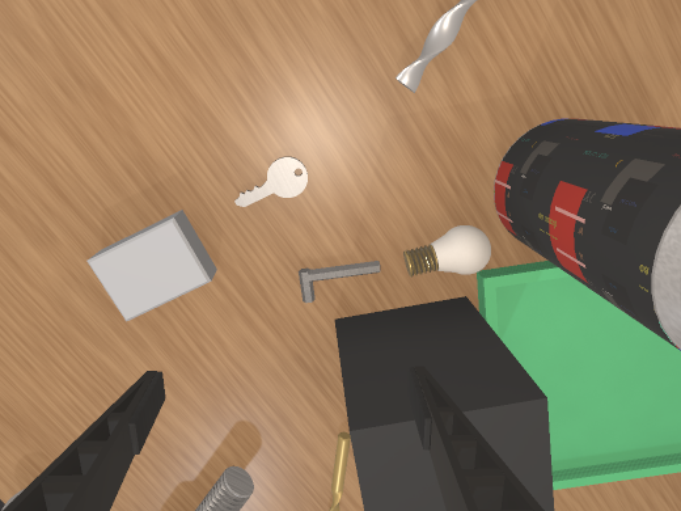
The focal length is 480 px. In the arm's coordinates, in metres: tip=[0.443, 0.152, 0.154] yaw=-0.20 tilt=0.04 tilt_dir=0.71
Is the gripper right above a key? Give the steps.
Key: pixel (278, 181)
Spot straight below the gripper: (294, 253)
Offset right in the picture ~ -0.006 m
Offset up in the picture ~ 0.040 m
Picture right, in the arm's axes = (cos(yaw), sin(yaw)) = (cos(-0.20), sin(-0.20)) = (0.980, -0.199)
Picture up, in the arm's axes = (-sin(yaw), cos(yaw)) = (0.199, 0.980)
Move = offset right * picture right + offset up * picture up = -0.006 * (0.980, -0.199) + 0.040 * (0.199, 0.980) = (0.002, 0.040) m
Target = tip + move = (0.443, 0.152) + (0.002, 0.040) = (0.445, 0.192) m
Length of the move = sqrt(0.002**2 + 0.040**2) = 0.040 m
Lined up (within 0.02 m)? 0.040 >= 0.02, so no
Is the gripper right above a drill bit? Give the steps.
Drill bit: pixel (338, 480)
Spot straight below the gripper: (294, 253)
Offset right in the picture ~ 0.021 m
Offset up in the picture ~ -0.135 m
Picture right, in the arm's axes = (cos(yaw), sin(yaw)) = (cos(-0.20), sin(-0.20)) = (0.980, -0.199)
Picture up, in the arm's axes = (-sin(yaw), cos(yaw)) = (0.199, 0.980)
Move = offset right * picture right + offset up * picture up = 0.021 * (0.980, -0.199) + (-0.135) * (0.199, 0.980) = (-0.006, -0.136) m
Target = tip + move = (0.443, 0.152) + (-0.006, -0.136) = (0.437, 0.016) m
Length of the move = sqrt((-0.006)**2 + (-0.136)**2) = 0.136 m
Lined up (within 0.02 m)? 0.136 >= 0.02, so no
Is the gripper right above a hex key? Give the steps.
Hex key: pixel (333, 274)
Spot straight below the gripper: (294, 253)
Offset right in the picture ~ 0.020 m
Offset up in the picture ~ -0.009 m
Picture right, in the arm's axes = (cos(yaw), sin(yaw)) = (cos(-0.20), sin(-0.20)) = (0.980, -0.199)
Picture up, in the arm's axes = (-sin(yaw), cos(yaw)) = (0.199, 0.980)
Move = offset right * picture right + offset up * picture up = 0.020 * (0.980, -0.199) + (-0.009) * (0.199, 0.980) = (0.018, -0.013) m
Target = tip + move = (0.443, 0.152) + (0.018, -0.013) = (0.461, 0.139) m
Length of the move = sqrt(0.018**2 + (-0.013)**2) = 0.022 m
Lined up (within 0.02 m)? 0.022 >= 0.02, so no
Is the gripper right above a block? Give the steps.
Block: pixel (153, 266)
Spot straight below the gripper: (294, 253)
Offset right in the picture ~ -0.066 m
Offset up in the picture ~ 0.003 m
Picture right, in the arm's axes = (cos(yaw), sin(yaw)) = (cos(-0.20), sin(-0.20)) = (0.980, -0.199)
Picture up, in the arm's axes = (-sin(yaw), cos(yaw)) = (0.199, 0.980)
Move = offset right * picture right + offset up * picture up = -0.066 * (0.980, -0.199) + 0.003 * (0.199, 0.980) = (-0.064, 0.016) m
Target = tip + move = (0.443, 0.152) + (-0.064, 0.016) = (0.379, 0.168) m
Length of the move = sqrt((-0.064)**2 + 0.016**2) = 0.066 m
Lined up (within 0.02 m)? 0.066 >= 0.02, so no
